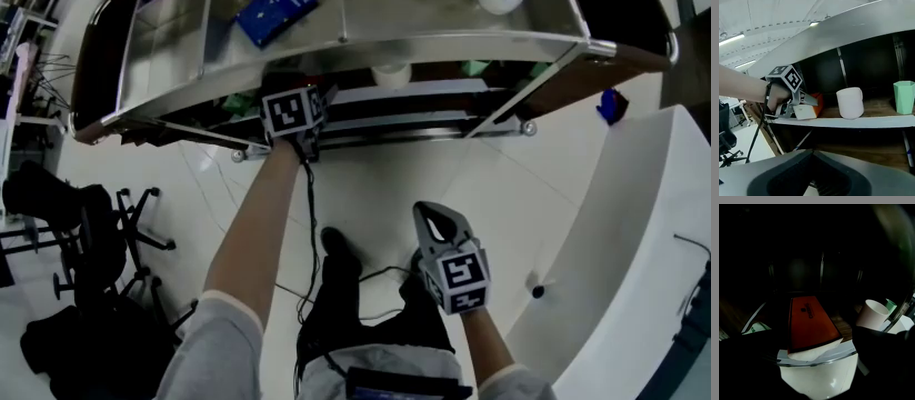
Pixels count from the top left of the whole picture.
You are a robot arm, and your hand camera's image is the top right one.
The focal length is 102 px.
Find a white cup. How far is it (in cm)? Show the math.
Position in the image: (849, 102)
Edge pixels: (838, 104), (862, 101)
Apparent size = √((862 - 838)² + (104 - 101)²) = 24 px
True size ≈ 7.9 cm
Distance from the camera = focal length · true size / apparent size = 102 · 7.9 / 24 = 33.6 cm
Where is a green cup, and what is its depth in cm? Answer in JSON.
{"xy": [905, 96], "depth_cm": 24.1}
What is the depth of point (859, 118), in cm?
32.1
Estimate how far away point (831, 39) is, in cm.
23.1
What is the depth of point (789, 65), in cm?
27.7
